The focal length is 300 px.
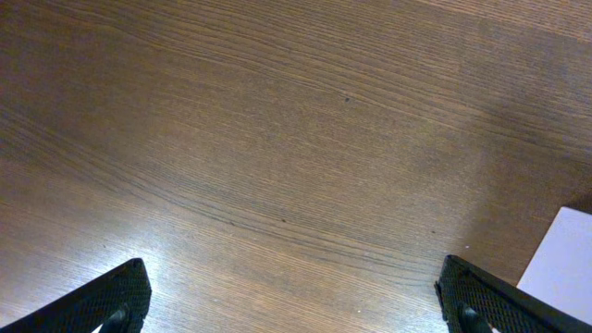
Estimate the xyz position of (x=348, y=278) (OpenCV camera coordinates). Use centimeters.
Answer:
(5.5, 12.0, 32.1)

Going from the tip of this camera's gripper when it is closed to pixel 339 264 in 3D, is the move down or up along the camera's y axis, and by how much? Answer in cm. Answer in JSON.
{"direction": "down", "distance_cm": 7.0}

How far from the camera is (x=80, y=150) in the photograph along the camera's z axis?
0.343 m

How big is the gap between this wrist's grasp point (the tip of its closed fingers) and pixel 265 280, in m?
0.257

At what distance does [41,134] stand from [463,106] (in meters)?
0.465

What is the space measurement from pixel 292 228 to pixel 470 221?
18.1cm

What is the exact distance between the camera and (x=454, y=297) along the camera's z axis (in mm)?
86

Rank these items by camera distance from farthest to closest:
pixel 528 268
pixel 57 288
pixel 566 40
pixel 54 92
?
pixel 57 288, pixel 54 92, pixel 528 268, pixel 566 40

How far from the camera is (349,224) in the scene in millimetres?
315

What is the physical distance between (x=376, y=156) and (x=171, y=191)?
226mm

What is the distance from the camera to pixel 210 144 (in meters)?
0.324

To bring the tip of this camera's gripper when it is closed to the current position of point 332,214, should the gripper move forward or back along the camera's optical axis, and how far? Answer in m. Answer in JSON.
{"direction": "forward", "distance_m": 0.221}

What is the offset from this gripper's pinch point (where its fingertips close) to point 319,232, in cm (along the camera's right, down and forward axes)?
(2.5, 3.6, 22.5)

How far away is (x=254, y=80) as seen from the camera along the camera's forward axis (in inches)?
12.27

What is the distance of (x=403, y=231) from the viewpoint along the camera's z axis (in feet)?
1.014

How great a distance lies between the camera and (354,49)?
297 millimetres

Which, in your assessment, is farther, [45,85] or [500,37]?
[45,85]

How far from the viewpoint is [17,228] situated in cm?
36.4

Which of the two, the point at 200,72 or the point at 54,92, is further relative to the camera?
the point at 54,92

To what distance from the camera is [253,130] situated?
317mm

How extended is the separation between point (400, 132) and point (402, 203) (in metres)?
0.071

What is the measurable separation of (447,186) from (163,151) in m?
0.302

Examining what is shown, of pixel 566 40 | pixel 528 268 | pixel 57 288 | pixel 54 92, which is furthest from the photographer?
pixel 57 288

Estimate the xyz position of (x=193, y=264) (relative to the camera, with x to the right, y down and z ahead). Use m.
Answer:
(-0.118, 0.110, 0.341)

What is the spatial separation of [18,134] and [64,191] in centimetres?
8.6

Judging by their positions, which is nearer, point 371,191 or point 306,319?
point 371,191

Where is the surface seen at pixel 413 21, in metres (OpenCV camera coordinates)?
(0.113, -0.140, 0.288)
